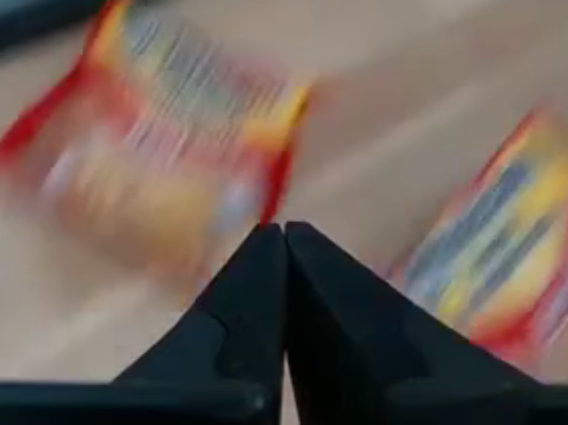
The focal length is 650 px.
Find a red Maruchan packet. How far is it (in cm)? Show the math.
Pixel: (146, 150)
Endpoints: (61, 82), (277, 204)
Size in the image = sqrt((277 - 61)^2 + (204 - 82)^2) = 248 px
Actual size: about 12.2 cm
Distance from the camera = focal length * actual size / size in the image = 650 * 12.2 / 248 = 32.0 cm
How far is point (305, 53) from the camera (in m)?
0.407
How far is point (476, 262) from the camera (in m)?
0.291
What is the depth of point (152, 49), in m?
0.322
